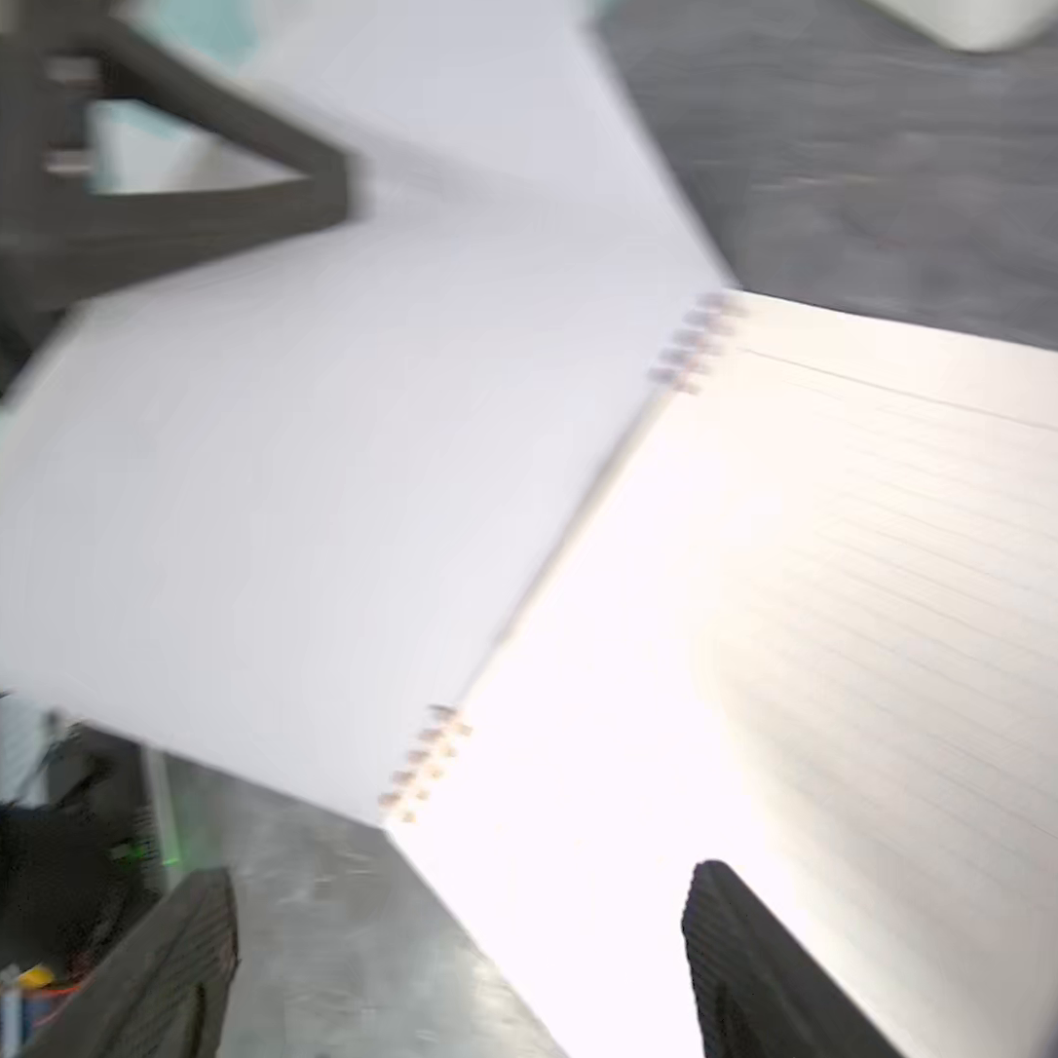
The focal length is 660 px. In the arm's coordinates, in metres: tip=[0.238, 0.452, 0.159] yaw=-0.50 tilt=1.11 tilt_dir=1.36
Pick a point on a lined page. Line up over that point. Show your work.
Lined page: at (953, 590)
Spot straight below the gripper: (692, 970)
Gap right in the image ≈ 0.098 m
Gap up in the image ≈ 0.094 m
Image right, in the arm's axes = (cos(yaw), sin(yaw)) = (cos(-0.50), sin(-0.50)) = (0.878, -0.479)
Image up, in the arm's axes = (-sin(yaw), cos(yaw)) = (0.479, 0.878)
Move = gap right · image right + gap up · image up = 0.098 · (0.878, -0.479) + 0.094 · (0.479, 0.878) = (0.131, 0.036) m
New position = tip + move = (0.238, 0.452) + (0.131, 0.036) = (0.369, 0.488) m
Distance to move = √(0.131² + 0.036²) = 0.136 m
Lined up already (within 0.02 m)? 0.136 ≥ 0.02, so no
